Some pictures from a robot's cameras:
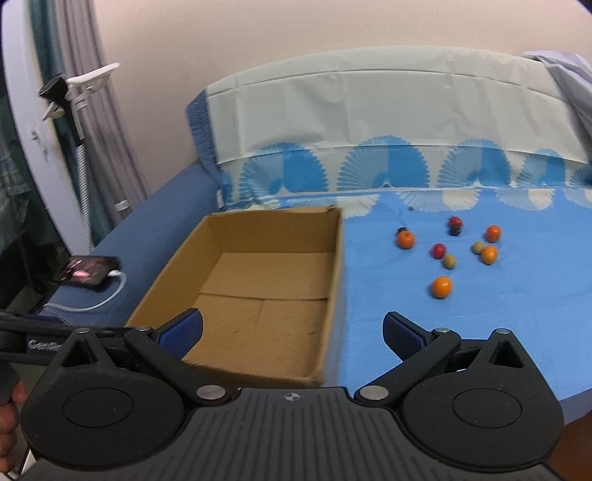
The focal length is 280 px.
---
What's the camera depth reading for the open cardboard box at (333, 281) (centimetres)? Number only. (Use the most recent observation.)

34.9

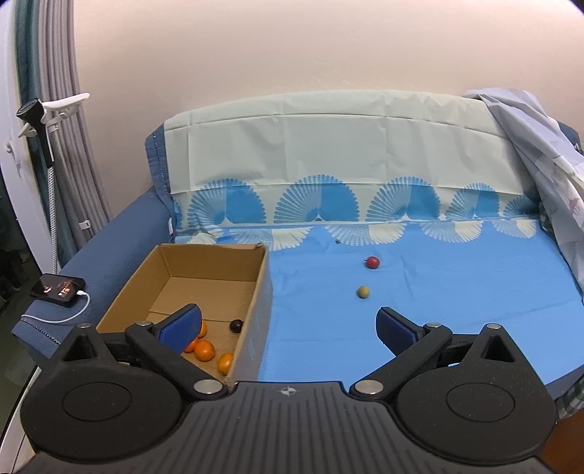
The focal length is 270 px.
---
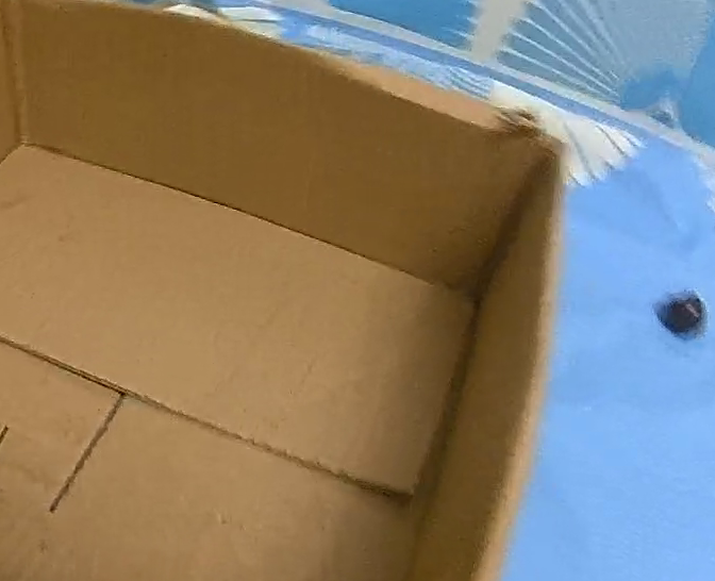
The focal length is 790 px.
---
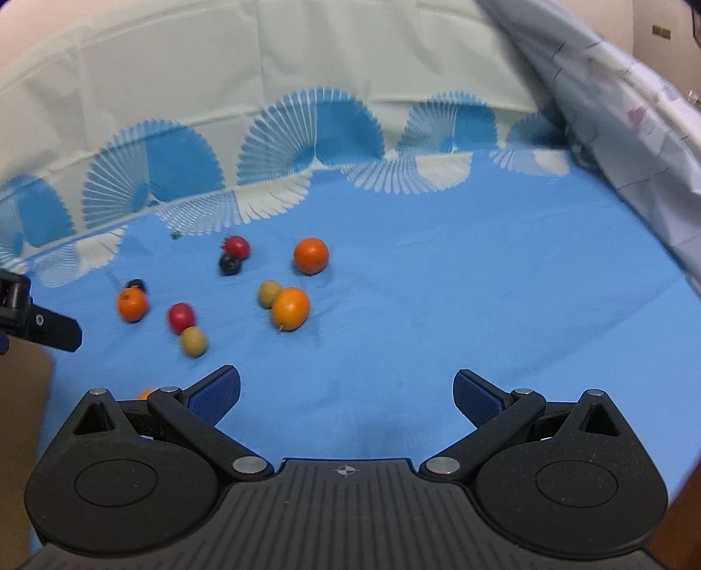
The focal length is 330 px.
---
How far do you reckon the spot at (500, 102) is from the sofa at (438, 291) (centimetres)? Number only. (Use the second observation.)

77.1

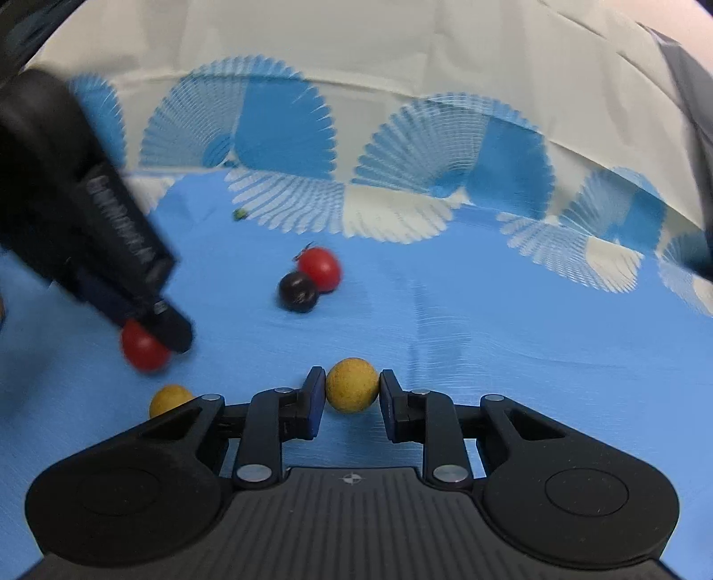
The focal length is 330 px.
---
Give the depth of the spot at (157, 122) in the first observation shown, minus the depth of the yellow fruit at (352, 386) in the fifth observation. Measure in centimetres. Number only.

82.1

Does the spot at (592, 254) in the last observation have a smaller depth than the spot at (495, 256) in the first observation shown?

yes

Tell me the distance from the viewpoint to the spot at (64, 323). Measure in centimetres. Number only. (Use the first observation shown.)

31.4

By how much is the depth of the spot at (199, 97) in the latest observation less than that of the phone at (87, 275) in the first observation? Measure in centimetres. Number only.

5.1

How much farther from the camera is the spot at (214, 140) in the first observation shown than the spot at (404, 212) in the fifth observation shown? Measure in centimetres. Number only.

43.6

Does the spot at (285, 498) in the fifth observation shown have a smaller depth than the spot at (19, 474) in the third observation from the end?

yes

